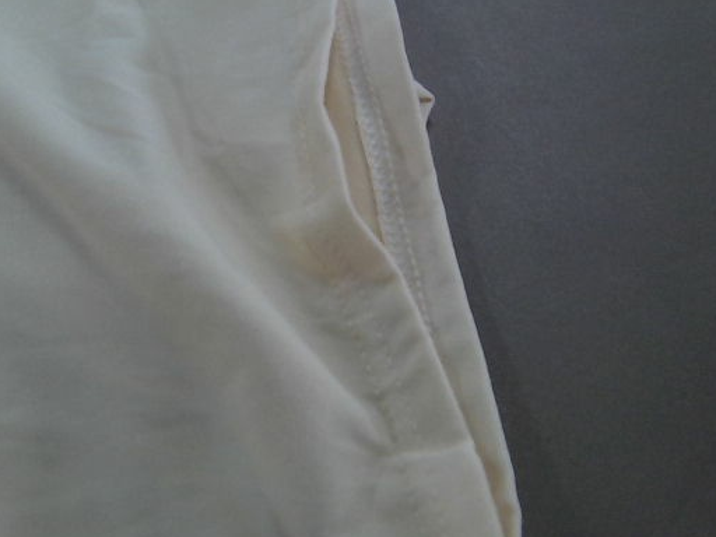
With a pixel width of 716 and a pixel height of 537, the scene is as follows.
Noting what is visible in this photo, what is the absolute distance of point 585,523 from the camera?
15.6cm

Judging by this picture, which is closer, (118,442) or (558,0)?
(118,442)

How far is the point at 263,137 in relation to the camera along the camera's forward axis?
0.204 m

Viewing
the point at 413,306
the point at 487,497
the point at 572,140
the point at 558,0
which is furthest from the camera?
the point at 558,0

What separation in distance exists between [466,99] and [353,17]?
49 mm

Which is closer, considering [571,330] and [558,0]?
[571,330]

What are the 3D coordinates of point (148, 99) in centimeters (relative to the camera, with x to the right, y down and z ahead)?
(-7.0, -5.6, 21.4)

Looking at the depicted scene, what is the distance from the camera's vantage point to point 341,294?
0.176 meters

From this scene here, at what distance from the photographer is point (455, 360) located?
6.59 inches

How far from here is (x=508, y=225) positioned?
18.9 cm

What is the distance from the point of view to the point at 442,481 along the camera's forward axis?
0.155m

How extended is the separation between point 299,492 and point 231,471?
18mm

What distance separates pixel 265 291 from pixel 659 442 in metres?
0.108

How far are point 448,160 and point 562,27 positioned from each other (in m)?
0.063

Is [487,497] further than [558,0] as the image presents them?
No

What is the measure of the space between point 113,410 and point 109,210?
6.2cm

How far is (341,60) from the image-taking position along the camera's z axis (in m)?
0.212

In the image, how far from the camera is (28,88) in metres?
0.209

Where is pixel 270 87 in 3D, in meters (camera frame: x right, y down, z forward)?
(-0.029, -0.059, 0.213)

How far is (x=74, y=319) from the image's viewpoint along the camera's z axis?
17.8 cm

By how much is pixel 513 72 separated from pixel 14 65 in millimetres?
165

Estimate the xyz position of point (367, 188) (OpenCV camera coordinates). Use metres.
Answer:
(0.003, -0.024, 0.192)

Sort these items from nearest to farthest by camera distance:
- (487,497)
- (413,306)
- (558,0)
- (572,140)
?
(487,497), (413,306), (572,140), (558,0)
